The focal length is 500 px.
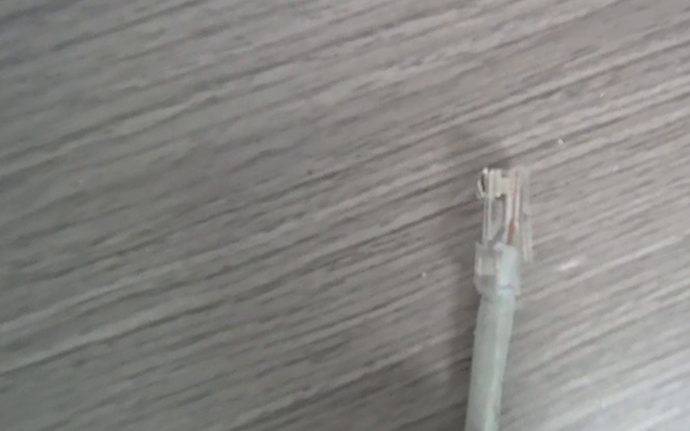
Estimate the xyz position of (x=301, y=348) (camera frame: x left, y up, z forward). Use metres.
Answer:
(0.007, -0.024, 0.104)

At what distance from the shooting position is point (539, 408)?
0.10m

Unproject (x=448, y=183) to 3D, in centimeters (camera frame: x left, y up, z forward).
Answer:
(-2.2, 0.6, 10.1)

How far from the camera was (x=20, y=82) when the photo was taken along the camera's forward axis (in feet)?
0.36

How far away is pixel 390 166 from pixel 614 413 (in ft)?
0.22

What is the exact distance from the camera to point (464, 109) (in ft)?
0.33

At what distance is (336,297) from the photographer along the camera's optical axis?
0.340 feet

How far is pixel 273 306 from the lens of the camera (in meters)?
0.10

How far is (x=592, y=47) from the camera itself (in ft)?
0.32

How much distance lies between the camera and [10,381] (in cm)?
11.1

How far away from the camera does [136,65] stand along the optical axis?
0.11 metres

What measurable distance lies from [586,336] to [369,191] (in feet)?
0.17

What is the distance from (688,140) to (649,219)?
0.060 ft

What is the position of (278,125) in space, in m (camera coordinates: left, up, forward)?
(0.012, 0.017, 0.105)

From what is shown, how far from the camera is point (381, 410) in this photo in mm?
102

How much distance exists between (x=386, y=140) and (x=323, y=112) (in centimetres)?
1.3

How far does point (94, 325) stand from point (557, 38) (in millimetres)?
105

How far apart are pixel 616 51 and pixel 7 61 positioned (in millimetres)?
119
